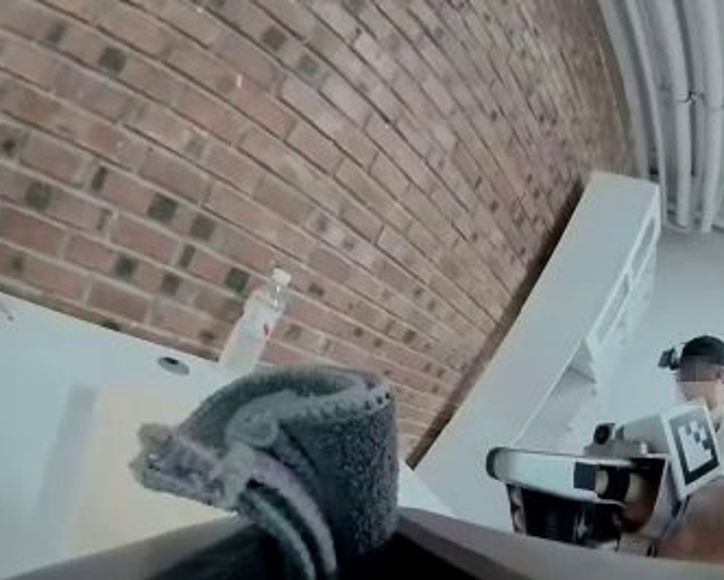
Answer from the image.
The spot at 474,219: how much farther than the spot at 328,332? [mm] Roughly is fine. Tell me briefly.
Depth difference is 176 mm.
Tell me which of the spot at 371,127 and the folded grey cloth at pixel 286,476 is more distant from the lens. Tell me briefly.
The spot at 371,127, it's more distant.
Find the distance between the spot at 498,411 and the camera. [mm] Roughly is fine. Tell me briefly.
Close to 1071 mm.
